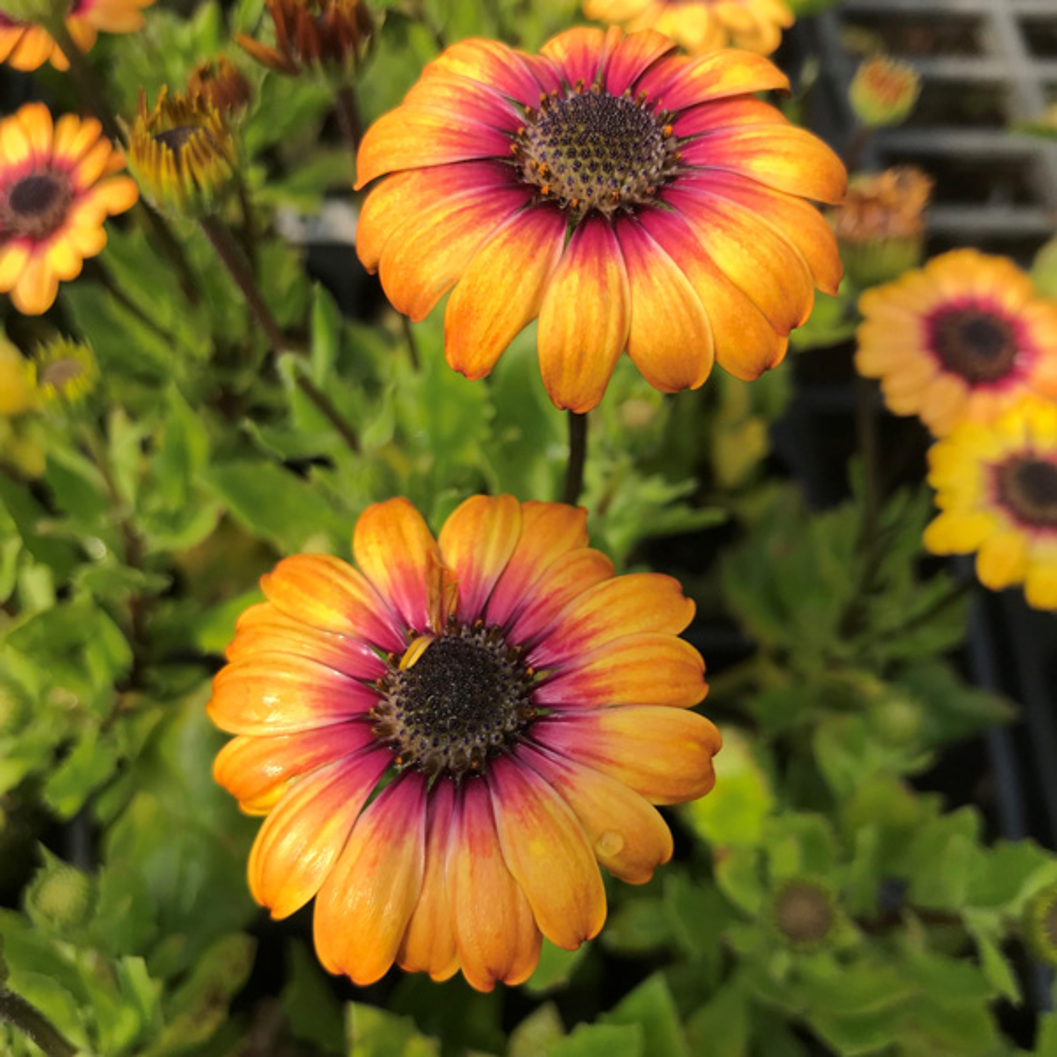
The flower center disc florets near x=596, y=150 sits 17.5 cm from the camera.
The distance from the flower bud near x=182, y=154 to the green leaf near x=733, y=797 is 13.1 cm.
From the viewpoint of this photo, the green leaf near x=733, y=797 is 23.0 cm away.
